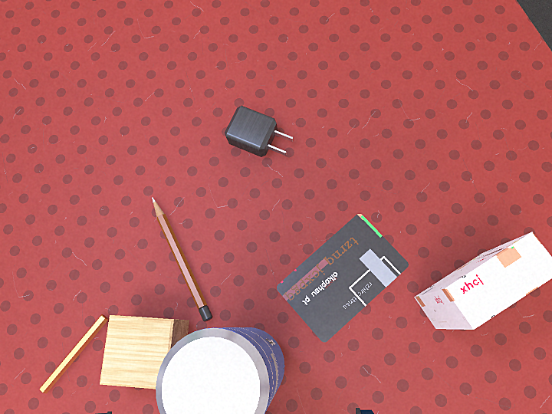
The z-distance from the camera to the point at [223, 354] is 22.1 cm.
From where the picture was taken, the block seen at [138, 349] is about 31.3 cm away.
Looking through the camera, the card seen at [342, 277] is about 35.7 cm away.
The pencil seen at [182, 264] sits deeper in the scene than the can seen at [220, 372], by 14.2 cm.
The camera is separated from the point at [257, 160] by 38.4 cm.
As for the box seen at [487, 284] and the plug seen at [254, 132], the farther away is the plug.
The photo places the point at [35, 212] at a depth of 38.7 cm.
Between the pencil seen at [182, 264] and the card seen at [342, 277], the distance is 11.9 cm.
